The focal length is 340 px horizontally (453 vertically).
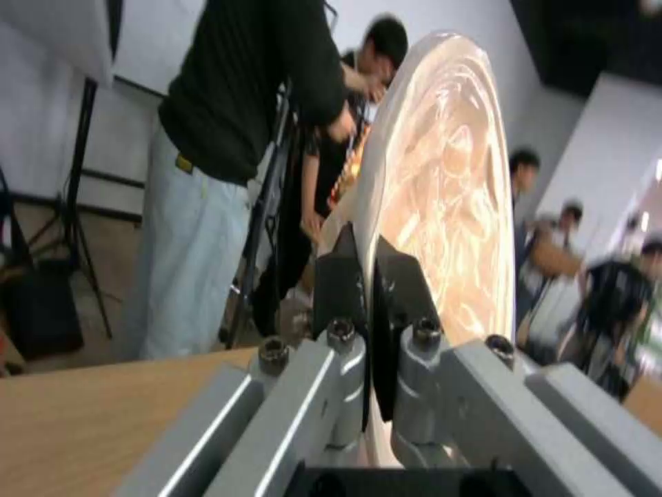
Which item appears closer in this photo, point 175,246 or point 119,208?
point 175,246

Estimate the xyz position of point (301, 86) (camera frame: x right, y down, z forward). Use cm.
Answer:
(-7.7, -32.7, 88.3)

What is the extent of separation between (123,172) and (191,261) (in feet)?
6.576

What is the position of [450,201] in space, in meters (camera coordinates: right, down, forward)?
(0.067, -0.021, 0.186)

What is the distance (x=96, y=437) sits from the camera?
45.2 cm

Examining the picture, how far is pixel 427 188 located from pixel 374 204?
0.068 m

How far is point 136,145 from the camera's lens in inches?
97.78

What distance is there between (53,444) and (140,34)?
7.674ft

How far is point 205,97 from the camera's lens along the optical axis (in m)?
0.858

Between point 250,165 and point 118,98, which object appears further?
point 118,98

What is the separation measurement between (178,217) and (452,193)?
2.813ft

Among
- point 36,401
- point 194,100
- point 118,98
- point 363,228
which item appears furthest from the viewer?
point 118,98

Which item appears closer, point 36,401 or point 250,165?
point 36,401

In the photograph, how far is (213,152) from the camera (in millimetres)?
873

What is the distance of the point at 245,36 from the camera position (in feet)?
2.794

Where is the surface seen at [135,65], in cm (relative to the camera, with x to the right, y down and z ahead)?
(-130.6, -93.7, 222.6)

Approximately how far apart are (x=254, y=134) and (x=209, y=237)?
24.5cm

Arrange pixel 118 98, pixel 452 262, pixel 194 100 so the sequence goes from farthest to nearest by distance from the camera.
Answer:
1. pixel 118 98
2. pixel 194 100
3. pixel 452 262

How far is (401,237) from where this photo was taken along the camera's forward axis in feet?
0.582

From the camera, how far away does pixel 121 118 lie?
235.1cm

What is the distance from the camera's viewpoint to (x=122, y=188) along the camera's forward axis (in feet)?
8.194

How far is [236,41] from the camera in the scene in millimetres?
849

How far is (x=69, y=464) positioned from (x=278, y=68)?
79.8 cm
